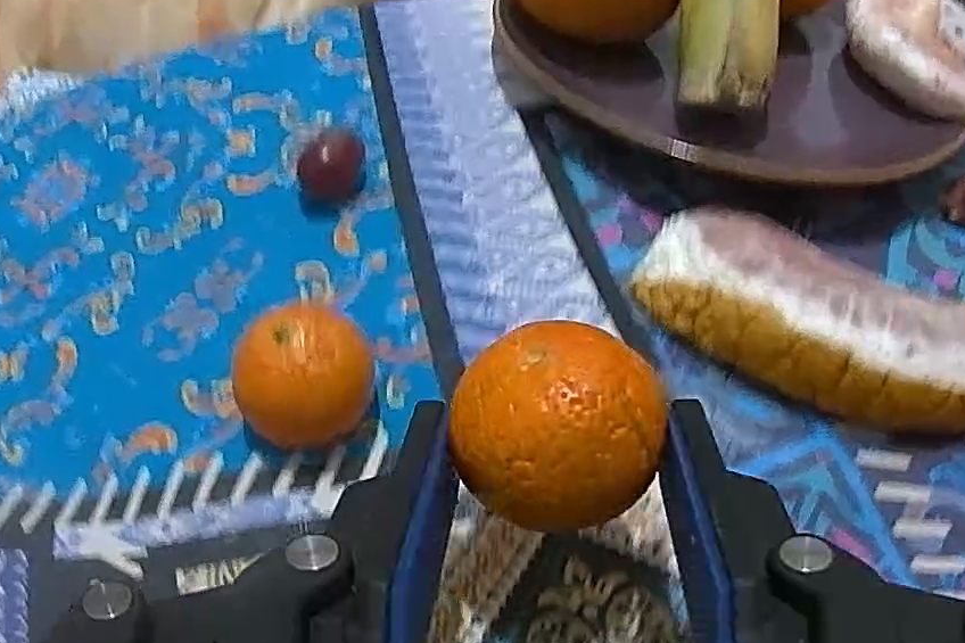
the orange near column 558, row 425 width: 3.5 cm
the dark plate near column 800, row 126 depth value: 23.8 cm
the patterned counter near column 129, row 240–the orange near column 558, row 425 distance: 16.6 cm
